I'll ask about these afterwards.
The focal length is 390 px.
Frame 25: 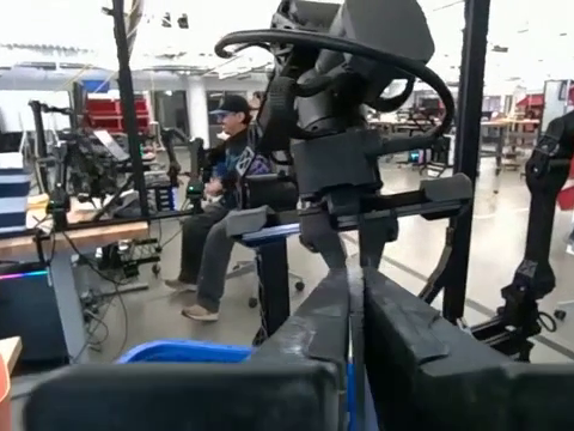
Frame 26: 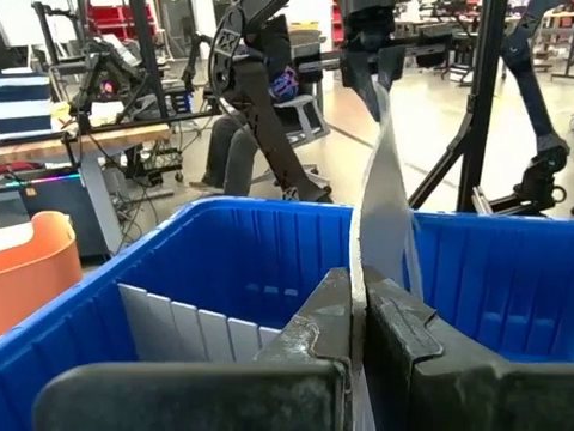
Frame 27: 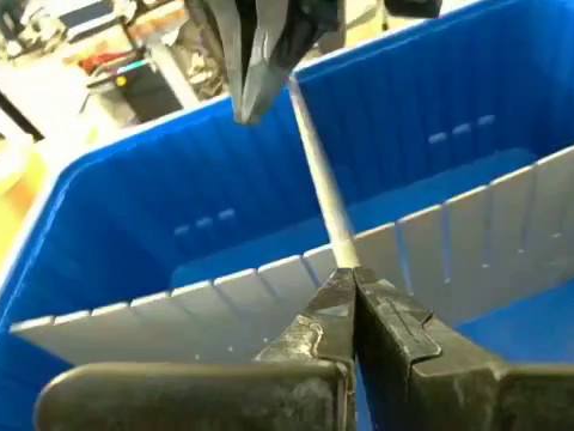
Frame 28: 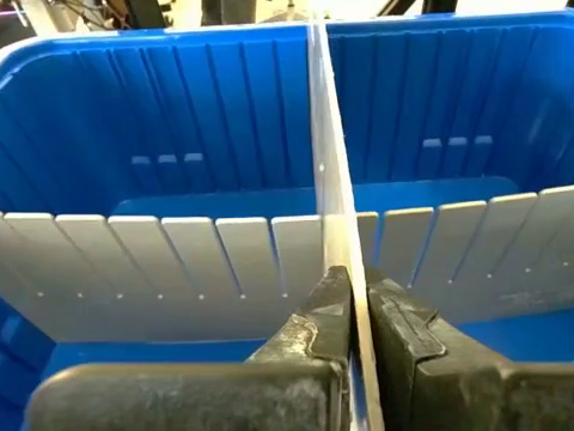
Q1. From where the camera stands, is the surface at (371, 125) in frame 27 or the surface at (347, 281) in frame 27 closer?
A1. surface at (347, 281) in frame 27

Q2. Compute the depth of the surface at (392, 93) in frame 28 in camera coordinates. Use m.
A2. 0.29

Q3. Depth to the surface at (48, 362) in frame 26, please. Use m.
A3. 0.32

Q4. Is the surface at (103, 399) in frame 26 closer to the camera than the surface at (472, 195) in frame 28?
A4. yep

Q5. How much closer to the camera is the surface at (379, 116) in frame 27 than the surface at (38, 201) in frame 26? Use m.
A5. 1.61

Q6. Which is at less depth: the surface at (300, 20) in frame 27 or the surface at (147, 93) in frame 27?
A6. surface at (300, 20) in frame 27

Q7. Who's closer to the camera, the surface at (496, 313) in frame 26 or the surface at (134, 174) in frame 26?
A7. surface at (496, 313) in frame 26

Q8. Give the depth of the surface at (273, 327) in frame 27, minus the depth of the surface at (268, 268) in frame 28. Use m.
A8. 0.04

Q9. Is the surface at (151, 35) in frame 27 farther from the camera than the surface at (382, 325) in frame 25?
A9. yep

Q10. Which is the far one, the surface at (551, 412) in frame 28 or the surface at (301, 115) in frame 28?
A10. surface at (301, 115) in frame 28

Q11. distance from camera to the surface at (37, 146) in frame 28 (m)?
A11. 0.27

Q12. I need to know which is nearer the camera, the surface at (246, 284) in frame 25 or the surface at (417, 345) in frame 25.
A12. surface at (417, 345) in frame 25

